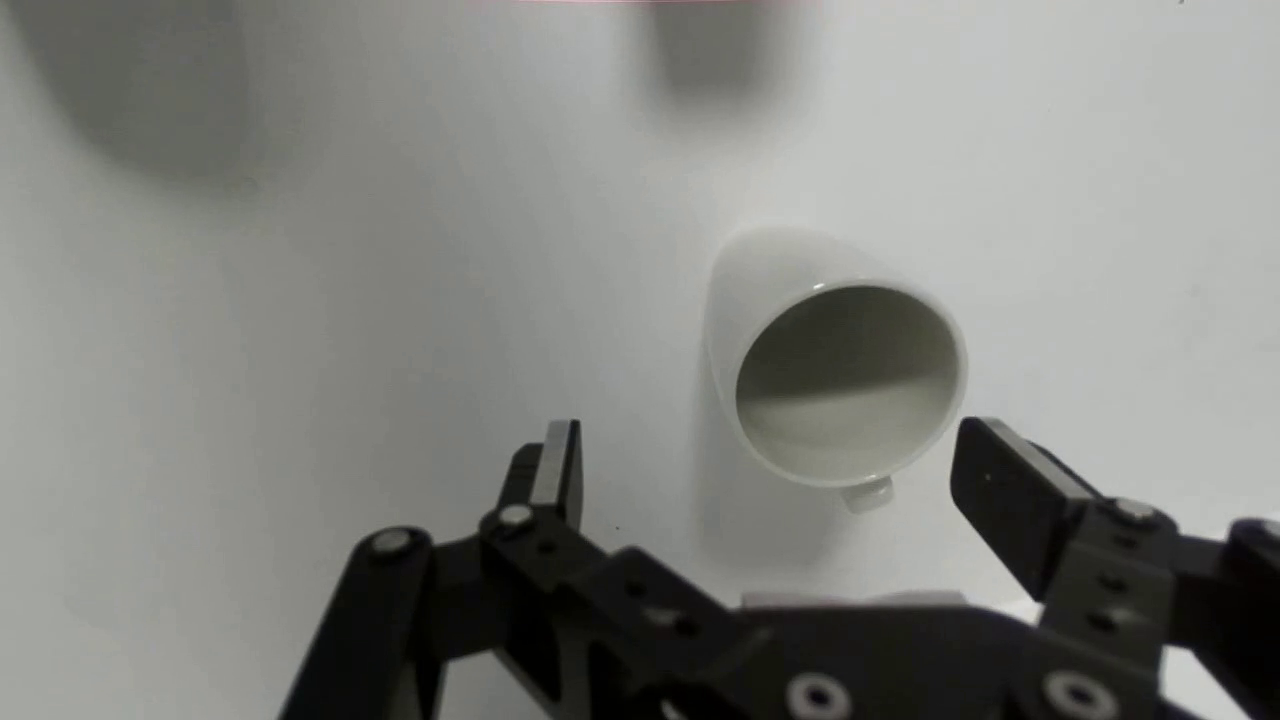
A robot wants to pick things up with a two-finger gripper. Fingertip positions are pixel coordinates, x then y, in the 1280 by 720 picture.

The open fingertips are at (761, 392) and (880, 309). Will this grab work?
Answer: No

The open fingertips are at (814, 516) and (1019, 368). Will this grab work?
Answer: No

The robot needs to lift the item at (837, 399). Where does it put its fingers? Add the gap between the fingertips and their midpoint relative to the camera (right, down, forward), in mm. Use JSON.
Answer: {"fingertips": [[708, 428], [941, 269]], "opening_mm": 90, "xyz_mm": [62, -2, 224]}

